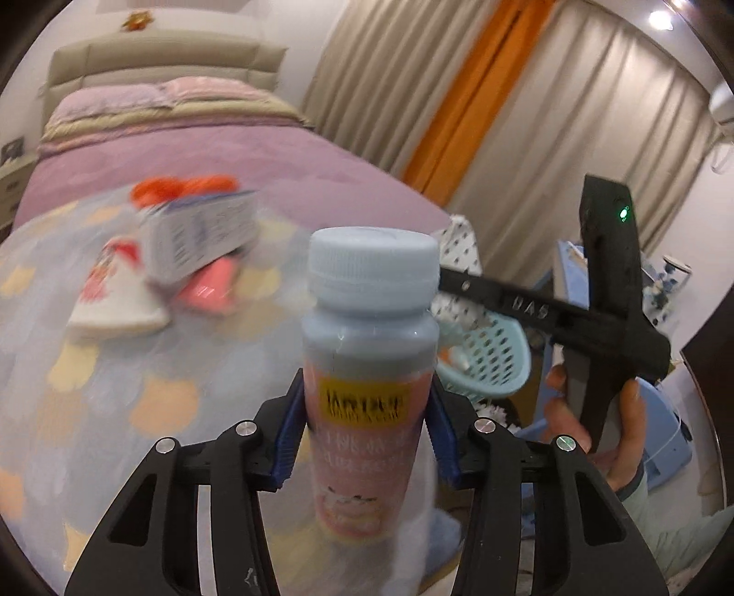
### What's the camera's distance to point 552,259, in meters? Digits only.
1.525

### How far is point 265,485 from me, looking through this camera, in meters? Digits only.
0.063

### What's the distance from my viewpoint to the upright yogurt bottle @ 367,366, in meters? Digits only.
0.078

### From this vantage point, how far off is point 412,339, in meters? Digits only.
0.080

